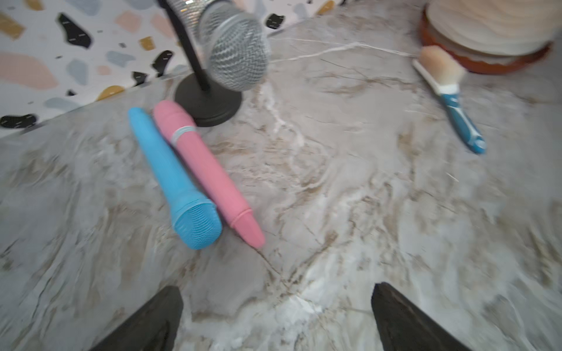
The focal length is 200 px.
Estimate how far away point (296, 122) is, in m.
0.304
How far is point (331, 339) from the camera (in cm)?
19.3
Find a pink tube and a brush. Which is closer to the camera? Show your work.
Pink tube: at (174, 122), depth ≈ 25.7 cm
Brush: at (436, 65), depth ≈ 31.0 cm
Depths: 25.7 < 31.0
Closer: pink tube
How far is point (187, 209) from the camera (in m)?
0.203
